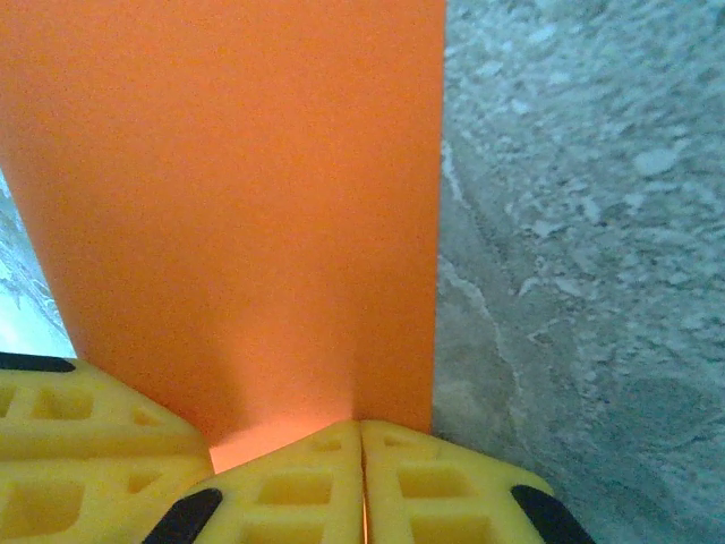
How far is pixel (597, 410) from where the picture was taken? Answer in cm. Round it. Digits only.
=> 6
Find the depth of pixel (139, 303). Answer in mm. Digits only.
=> 107
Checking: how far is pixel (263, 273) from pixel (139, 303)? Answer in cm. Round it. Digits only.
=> 4
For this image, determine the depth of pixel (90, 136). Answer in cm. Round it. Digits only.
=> 9
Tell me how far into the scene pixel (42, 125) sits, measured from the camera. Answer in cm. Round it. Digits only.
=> 10
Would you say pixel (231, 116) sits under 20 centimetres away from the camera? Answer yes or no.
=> yes
